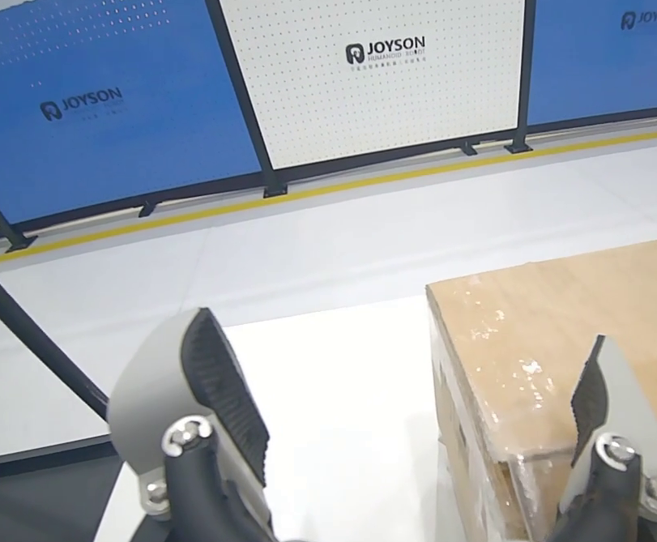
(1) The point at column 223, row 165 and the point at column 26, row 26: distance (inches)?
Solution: Approx. 37.1 in.
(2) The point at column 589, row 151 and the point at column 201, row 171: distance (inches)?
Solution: Approx. 84.6 in.
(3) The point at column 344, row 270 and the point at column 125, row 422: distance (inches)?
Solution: Approx. 61.6 in.
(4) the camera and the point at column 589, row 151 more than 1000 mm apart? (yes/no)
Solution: Yes.
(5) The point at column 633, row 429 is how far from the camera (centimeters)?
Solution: Approx. 7.5 cm.
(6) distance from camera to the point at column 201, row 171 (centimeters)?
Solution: Approx. 227.8 cm.
